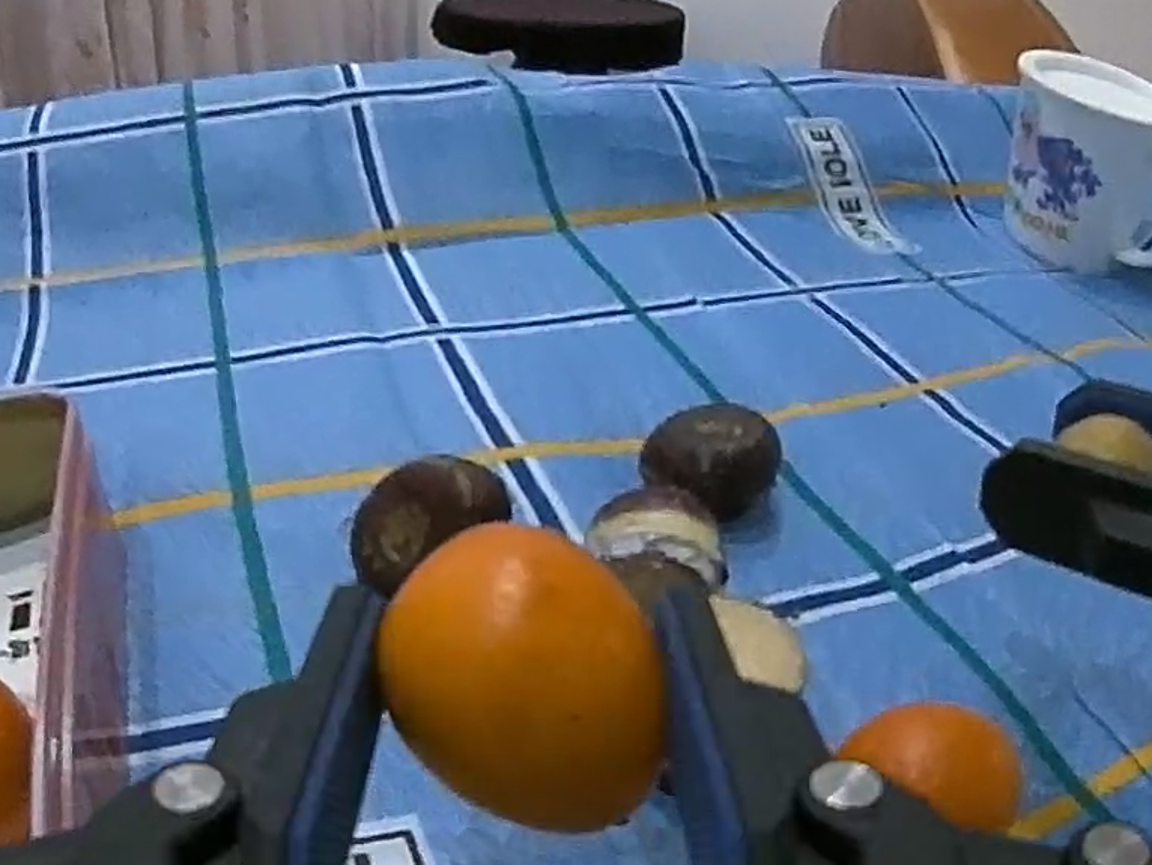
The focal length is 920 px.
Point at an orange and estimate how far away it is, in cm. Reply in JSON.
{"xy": [515, 652], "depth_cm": 10.0}
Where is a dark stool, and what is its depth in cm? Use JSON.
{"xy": [548, 27], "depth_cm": 197.2}
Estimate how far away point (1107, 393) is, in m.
0.147
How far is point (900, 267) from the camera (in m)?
0.406
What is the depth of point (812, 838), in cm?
7.3
